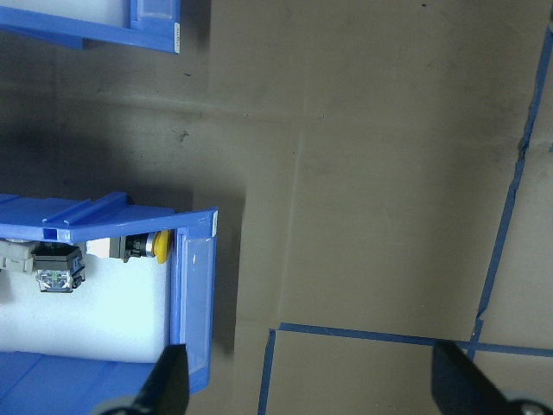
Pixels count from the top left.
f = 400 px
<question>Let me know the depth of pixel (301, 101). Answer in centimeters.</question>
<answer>Approximately 40.7 centimeters.</answer>
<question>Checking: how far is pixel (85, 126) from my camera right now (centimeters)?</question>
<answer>Approximately 41.6 centimeters.</answer>
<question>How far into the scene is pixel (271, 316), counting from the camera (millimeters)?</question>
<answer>Approximately 465 millimeters.</answer>
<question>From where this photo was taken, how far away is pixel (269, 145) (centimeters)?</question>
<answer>Approximately 41.8 centimeters.</answer>
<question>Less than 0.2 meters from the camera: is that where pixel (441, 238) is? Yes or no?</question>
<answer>No.</answer>
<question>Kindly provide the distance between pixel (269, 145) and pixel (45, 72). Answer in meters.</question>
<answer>Approximately 0.238 meters.</answer>
